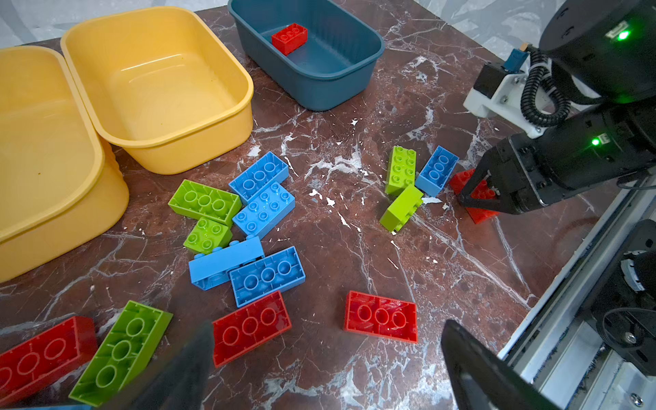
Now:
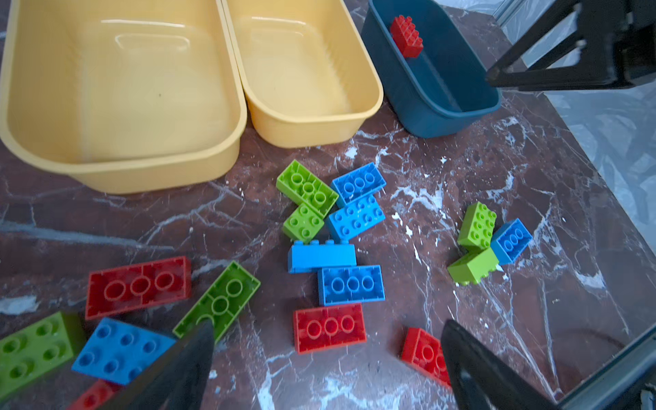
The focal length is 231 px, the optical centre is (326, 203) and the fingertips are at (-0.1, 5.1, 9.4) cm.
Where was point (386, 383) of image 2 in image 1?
[334, 361]
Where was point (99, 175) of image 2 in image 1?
out of view
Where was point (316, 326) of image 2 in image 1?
[233, 332]
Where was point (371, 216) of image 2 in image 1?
[278, 201]
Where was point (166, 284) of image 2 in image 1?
[58, 351]
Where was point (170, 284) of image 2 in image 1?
[62, 350]
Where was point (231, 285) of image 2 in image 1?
[132, 326]
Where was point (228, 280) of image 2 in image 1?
[127, 322]
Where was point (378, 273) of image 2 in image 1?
[293, 253]
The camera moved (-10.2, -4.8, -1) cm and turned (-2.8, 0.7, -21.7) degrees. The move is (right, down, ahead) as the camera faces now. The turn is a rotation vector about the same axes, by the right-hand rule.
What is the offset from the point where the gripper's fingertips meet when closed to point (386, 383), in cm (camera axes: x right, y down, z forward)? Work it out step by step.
Same point in image 1: (334, 361)
Lens distortion: small
With the camera's turn undone = (334, 361) rotated by (2.8, -0.7, 21.7) degrees = (276, 337)
Shift in x = 276 - 386 = -110 px
Pixels from centre = 276 - 326 = -50 px
Depth = (focal length × move right - pixels from centre × move ahead) / shift = (231 × (-10.2) - (-50) × (-1)) / (-110) = (-2356.2 - 50) / (-110) = -2406.2 / (-110) = 21.9 cm
Right of the camera ≈ 5.7 cm
Down from the camera ≈ 16.0 cm
Offset = (right, down, depth) - fingertips = (5.7, 16.0, 21.9) - (-0.1, 5.1, 9.4) = (5.8, 10.9, 12.5) cm
Between the fingers? no
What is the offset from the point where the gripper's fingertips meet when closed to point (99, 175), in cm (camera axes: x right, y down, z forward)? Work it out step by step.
Same point in image 1: out of view, so can't triangulate
Depth ≈ 17.5 cm
Right of the camera ≈ -17.3 cm
Down from the camera ≈ -2.0 cm
Offset = (right, down, depth) - fingertips = (-17.3, -2.0, 17.5) - (-0.1, 5.1, 9.4) = (-17.2, -7.1, 8.1) cm
Between the fingers? no
